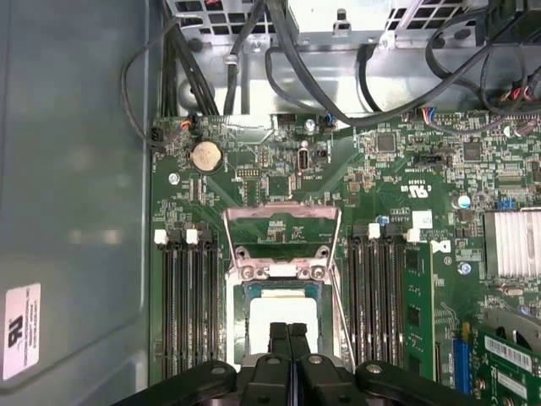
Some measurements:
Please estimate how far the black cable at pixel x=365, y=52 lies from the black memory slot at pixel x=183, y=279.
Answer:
About 20.4 centimetres.
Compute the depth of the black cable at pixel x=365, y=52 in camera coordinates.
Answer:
About 23.9 centimetres.
